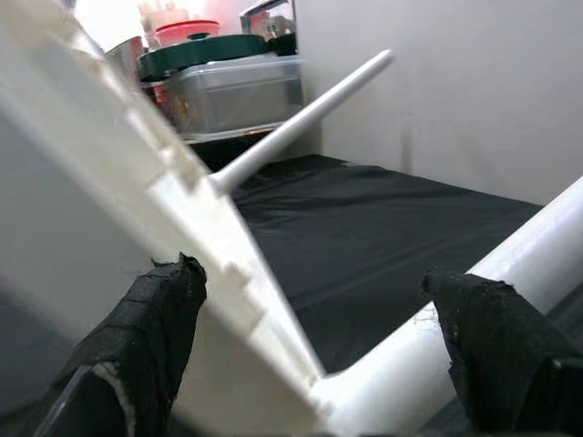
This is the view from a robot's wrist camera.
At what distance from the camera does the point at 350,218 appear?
50.5 centimetres
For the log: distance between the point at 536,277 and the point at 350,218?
36.8 centimetres
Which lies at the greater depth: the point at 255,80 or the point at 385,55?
the point at 255,80
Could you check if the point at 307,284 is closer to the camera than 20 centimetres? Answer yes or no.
no
